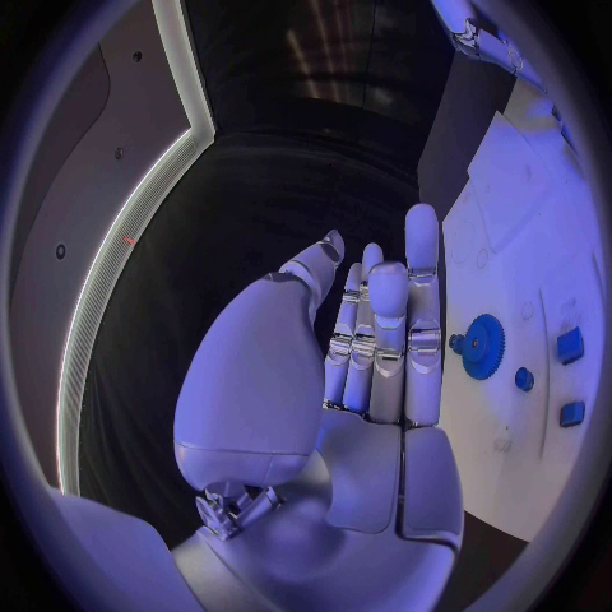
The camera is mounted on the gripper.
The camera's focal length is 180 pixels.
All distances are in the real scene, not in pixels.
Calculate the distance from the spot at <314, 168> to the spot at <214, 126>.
They're about 1.061 meters apart.
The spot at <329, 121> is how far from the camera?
Its depth is about 0.863 meters.
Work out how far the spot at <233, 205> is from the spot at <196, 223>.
Around 0.229 meters, point to point.
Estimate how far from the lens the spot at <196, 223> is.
0.806 meters from the camera.
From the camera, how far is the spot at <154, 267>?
Somewhere near 0.751 meters.
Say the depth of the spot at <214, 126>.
I'd estimate 1.056 meters.
